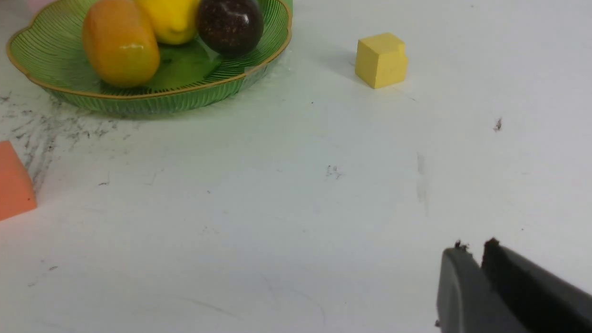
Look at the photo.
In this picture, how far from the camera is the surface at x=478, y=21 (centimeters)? about 49.5 centimeters
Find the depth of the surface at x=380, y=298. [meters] about 0.237 meters
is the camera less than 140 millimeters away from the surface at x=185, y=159 no
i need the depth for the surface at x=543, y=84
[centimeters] about 39.6 centimeters
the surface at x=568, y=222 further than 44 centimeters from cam no
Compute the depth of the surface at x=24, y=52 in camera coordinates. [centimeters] about 38.0 centimeters
